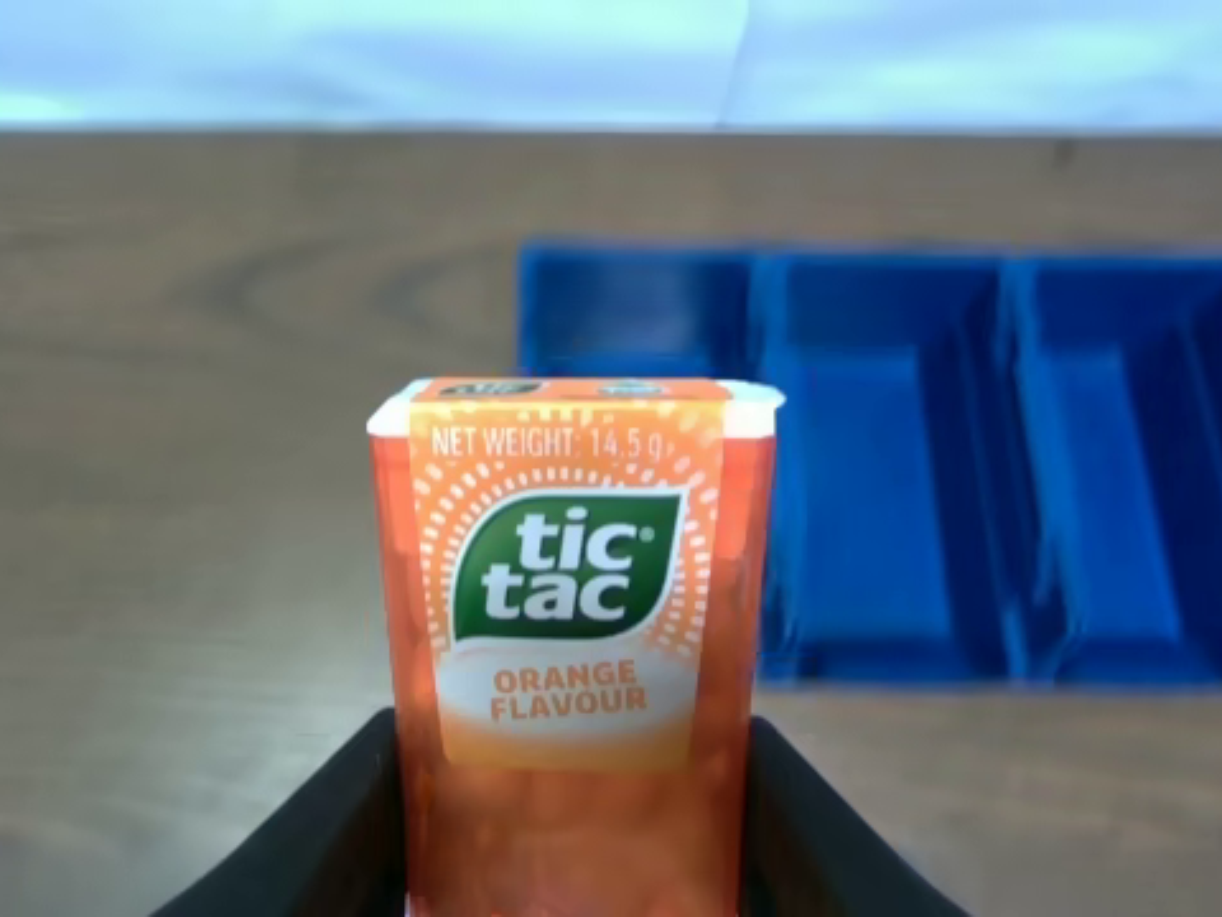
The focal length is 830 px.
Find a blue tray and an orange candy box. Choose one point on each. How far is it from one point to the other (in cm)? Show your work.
Blue tray: pixel (877, 268), depth ~ 32.9 cm
Orange candy box: pixel (574, 635), depth ~ 7.9 cm
Gap in the image plane ~ 15.8 cm
Depth gap = 32.9 - 7.9 = 25.0 cm
Total distance = sqrt(gap in the image plane**2 + depth gap**2) = sqrt(15.8**2 + 25.0**2) = 29.6 cm
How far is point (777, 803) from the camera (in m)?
0.074
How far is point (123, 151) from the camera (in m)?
0.433
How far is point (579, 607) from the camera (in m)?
0.079
